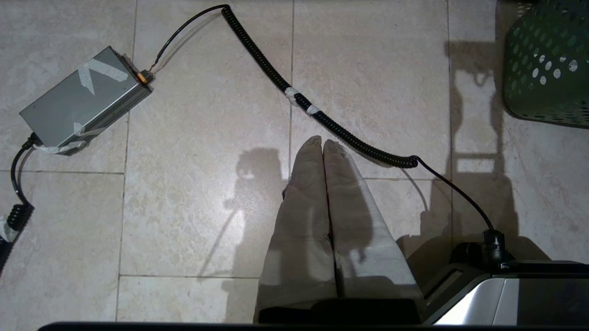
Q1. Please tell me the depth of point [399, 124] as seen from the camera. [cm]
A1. 61.7cm

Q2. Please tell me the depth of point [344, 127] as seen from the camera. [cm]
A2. 61.6cm

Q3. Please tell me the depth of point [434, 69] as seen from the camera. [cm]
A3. 62.8cm

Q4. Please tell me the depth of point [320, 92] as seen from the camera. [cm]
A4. 62.1cm

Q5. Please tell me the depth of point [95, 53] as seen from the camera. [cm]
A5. 62.0cm

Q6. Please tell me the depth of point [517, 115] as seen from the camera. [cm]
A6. 60.4cm

